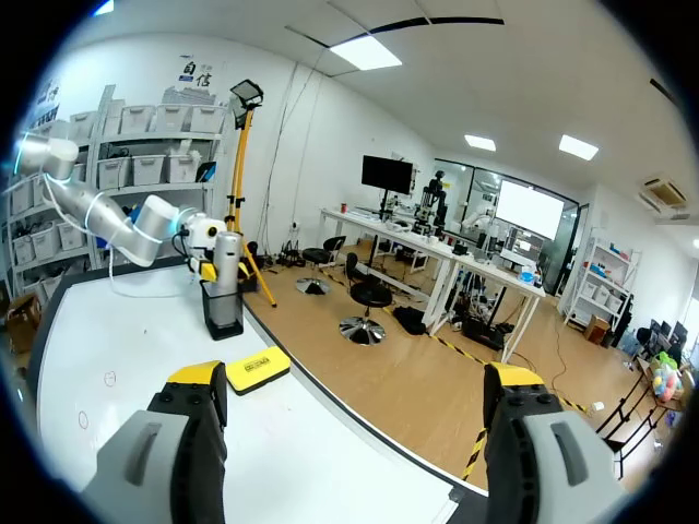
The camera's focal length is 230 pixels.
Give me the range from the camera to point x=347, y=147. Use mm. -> 3153 mm
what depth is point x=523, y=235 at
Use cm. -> 158.7 cm
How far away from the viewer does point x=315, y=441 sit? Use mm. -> 243 mm
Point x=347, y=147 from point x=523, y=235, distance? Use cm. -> 269.1 cm
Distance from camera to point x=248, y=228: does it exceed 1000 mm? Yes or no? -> yes
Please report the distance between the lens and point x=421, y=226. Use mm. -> 2955 mm
